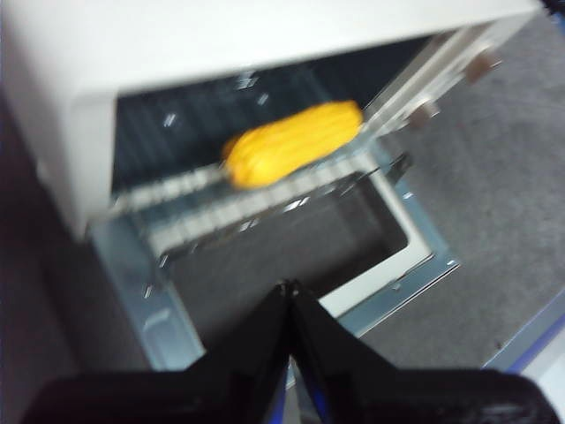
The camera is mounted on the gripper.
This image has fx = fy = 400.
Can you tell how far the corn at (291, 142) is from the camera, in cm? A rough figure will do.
28 cm

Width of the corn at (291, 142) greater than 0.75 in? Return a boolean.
true

